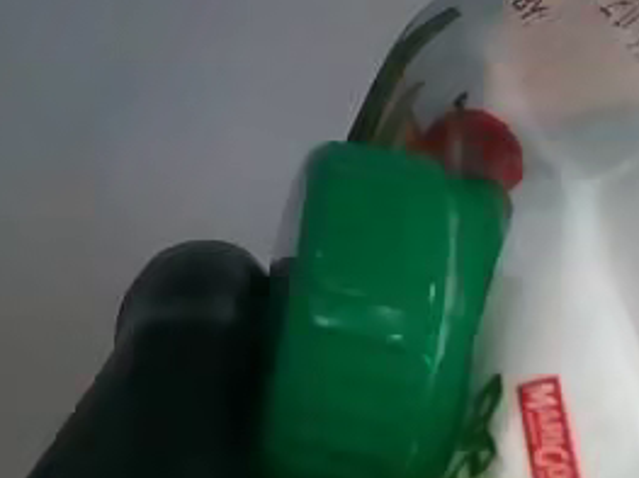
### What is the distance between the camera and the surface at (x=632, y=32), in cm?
Around 7.9 centimeters.

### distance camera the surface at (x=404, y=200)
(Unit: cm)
Around 6.8 centimeters.

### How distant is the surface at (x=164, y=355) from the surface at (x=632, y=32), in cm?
Around 4.4 centimeters.

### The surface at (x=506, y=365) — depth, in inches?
Around 2.6 inches.

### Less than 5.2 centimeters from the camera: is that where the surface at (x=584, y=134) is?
No.

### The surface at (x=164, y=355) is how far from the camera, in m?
Around 0.069 meters.

